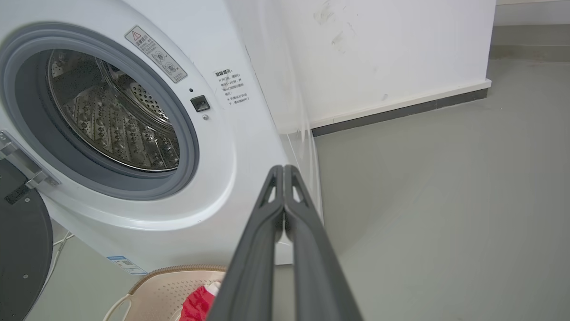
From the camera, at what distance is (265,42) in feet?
1.308

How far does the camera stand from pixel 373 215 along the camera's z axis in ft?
2.220

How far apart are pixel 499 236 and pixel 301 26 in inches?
32.19

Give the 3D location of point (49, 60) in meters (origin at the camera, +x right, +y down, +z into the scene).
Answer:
(-0.431, -0.183, 0.400)

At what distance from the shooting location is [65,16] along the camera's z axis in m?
0.279

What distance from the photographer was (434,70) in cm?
84.9

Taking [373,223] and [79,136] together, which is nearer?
[79,136]

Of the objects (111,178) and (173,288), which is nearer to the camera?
(111,178)

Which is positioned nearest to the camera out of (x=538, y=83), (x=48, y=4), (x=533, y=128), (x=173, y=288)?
(x=48, y=4)

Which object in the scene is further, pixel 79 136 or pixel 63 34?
pixel 79 136

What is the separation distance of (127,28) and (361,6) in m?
0.719

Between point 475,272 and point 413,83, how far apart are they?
0.665 meters

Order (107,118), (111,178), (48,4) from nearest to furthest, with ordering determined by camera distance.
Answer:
(48,4), (111,178), (107,118)

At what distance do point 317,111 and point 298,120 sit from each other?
40.6cm

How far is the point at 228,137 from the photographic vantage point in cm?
37.4

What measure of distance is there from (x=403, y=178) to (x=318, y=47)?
53.4cm

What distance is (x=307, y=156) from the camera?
0.635 metres

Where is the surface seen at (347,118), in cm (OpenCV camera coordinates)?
(26.2, -17.6, 99.0)

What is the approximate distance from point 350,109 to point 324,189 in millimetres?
375

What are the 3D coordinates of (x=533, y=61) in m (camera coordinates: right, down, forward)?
(1.084, -0.429, 0.982)

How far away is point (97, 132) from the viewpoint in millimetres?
586

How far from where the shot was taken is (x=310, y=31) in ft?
2.645

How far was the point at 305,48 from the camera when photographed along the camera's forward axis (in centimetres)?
84.2
